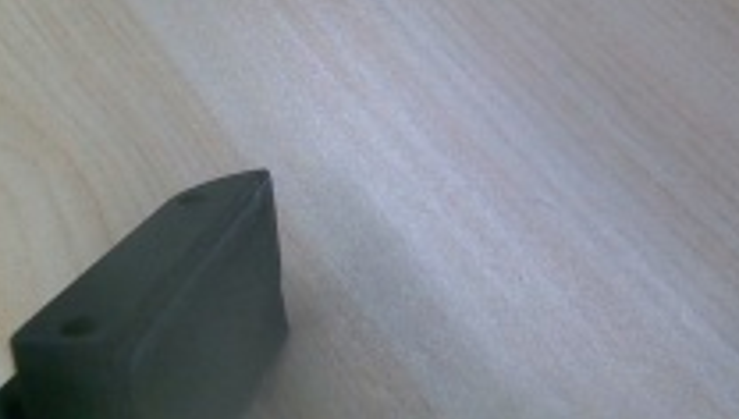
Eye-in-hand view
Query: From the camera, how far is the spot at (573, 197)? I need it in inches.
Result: About 4.2 inches.
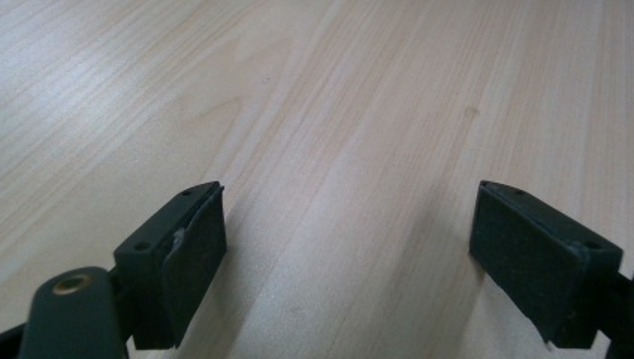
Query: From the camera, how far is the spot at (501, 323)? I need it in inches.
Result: About 3.6 inches.
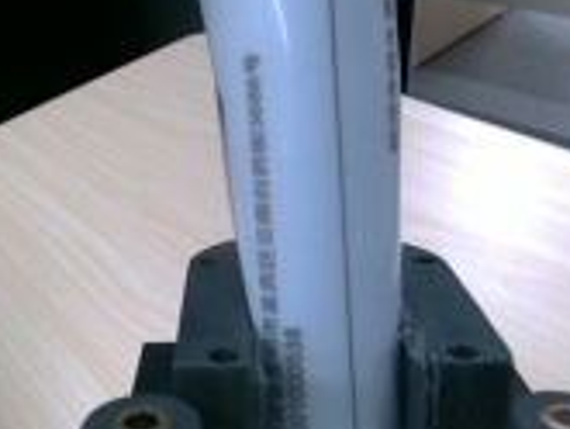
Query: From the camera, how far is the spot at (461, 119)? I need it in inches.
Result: About 19.0 inches.
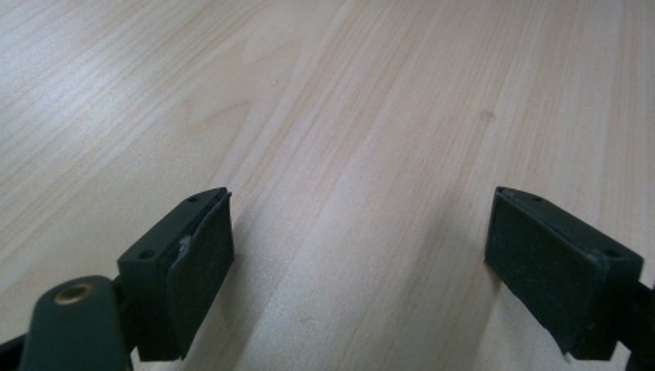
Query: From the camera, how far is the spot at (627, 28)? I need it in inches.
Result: About 6.2 inches.
